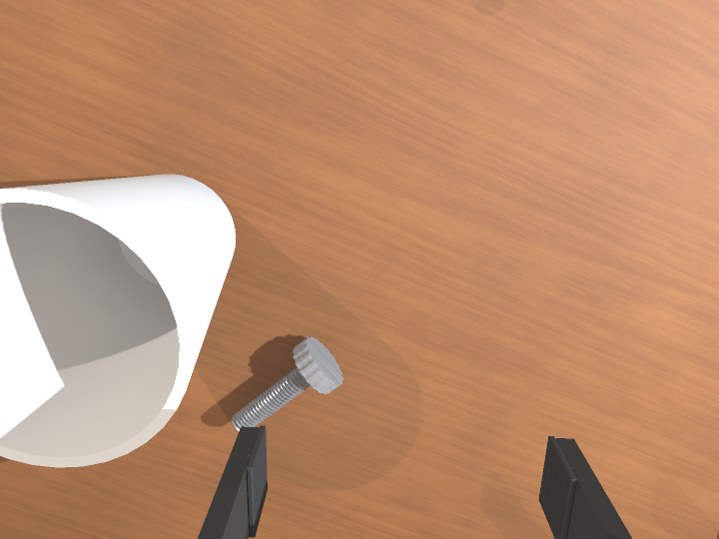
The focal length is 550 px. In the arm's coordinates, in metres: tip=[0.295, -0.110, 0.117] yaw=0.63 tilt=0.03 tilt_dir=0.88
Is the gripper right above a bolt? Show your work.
Bolt: pixel (308, 372)
Going straight down, the gripper lands at: (380, 286)
Error right in the image ≈ -0.028 m
Error up in the image ≈ -0.029 m
Image right, in the arm's axes = (cos(yaw), sin(yaw)) = (cos(0.63), sin(0.63)) = (0.808, 0.589)
Image up, in the arm's axes = (-sin(yaw), cos(yaw)) = (-0.589, 0.808)
Move = error right × image right + error up × image up = -0.028 × (0.808, 0.589) + (-0.029) × (-0.589, 0.808) = (-0.006, -0.040) m
New position = tip + move = (0.295, -0.110) + (-0.006, -0.040) = (0.289, -0.150) m
Length of the move = √((-0.006)² + (-0.040)²) = 0.040 m
Lined up (within 0.02 m)? 0.040 ≥ 0.02, so no
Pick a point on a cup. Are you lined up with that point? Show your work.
Cup: pixel (103, 310)
Going straight down, the gripper lands at: (380, 286)
Error right in the image ≈ -0.100 m
Error up in the image ≈ 0.001 m
Image right, in the arm's axes = (cos(yaw), sin(yaw)) = (cos(0.63), sin(0.63)) = (0.808, 0.589)
Image up, in the arm's axes = (-sin(yaw), cos(yaw)) = (-0.589, 0.808)
Move = error right × image right + error up × image up = -0.100 × (0.808, 0.589) + 0.001 × (-0.589, 0.808) = (-0.081, -0.058) m
New position = tip + move = (0.295, -0.110) + (-0.081, -0.058) = (0.214, -0.168) m
Length of the move = √((-0.081)² + (-0.058)²) = 0.100 m
Lined up (within 0.02 m)? 0.100 ≥ 0.02, so no
